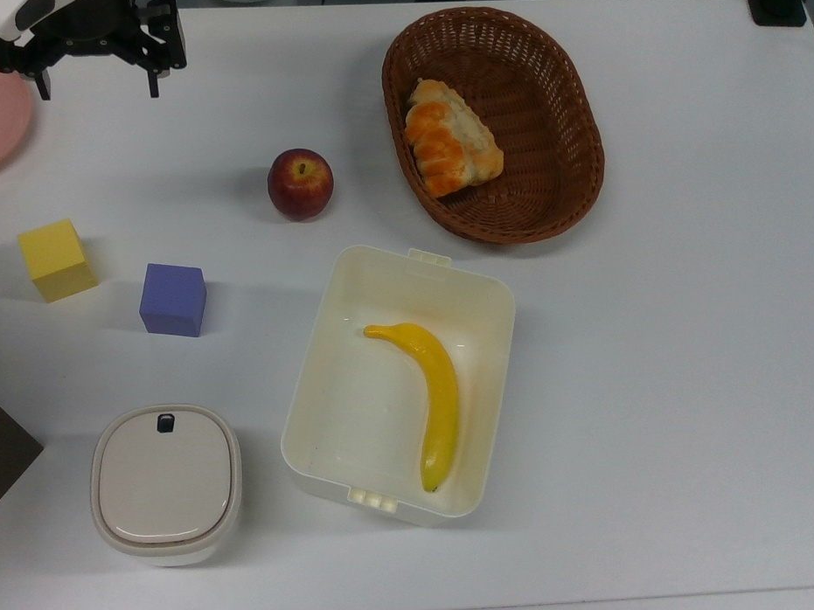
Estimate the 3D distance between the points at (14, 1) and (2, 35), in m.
0.023
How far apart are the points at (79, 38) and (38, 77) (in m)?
0.099
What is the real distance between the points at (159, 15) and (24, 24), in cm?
13.2
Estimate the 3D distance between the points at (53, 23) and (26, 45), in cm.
9.8
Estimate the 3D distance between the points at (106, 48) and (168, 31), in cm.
5.0
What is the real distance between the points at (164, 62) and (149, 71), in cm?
1.5
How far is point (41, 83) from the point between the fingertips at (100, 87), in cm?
5.3
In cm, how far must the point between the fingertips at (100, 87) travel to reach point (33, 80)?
5.8
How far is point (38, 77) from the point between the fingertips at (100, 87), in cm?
5.8
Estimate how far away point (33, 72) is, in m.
0.642
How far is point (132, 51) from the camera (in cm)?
62.8
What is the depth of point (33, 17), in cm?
50.3
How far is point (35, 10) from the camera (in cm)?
49.9
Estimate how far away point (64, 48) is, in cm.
60.6
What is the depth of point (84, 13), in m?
0.548
